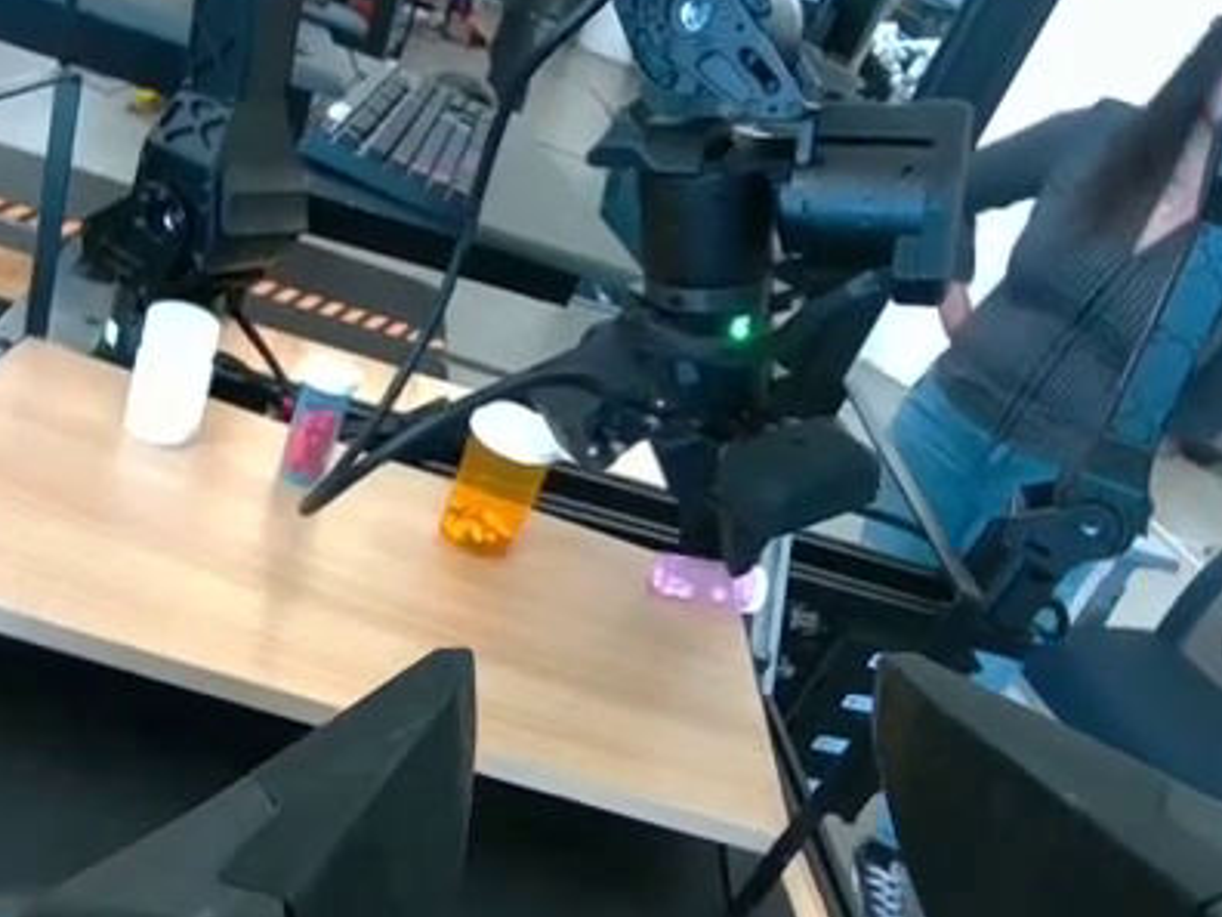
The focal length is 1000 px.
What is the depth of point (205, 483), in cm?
44.8
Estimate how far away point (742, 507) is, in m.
0.42
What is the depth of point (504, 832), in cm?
41.4
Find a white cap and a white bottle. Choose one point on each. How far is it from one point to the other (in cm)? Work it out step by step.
White cap: at (507, 427), depth ≈ 48.4 cm
White bottle: at (180, 325), depth ≈ 44.7 cm
Difference across the image ≈ 15.0 cm
Depth difference = 48.4 - 44.7 = 3.7 cm
Straight-line distance = √(difference across the image² + depth difference²) = √(15.0² + 3.7²) = 15.4 cm
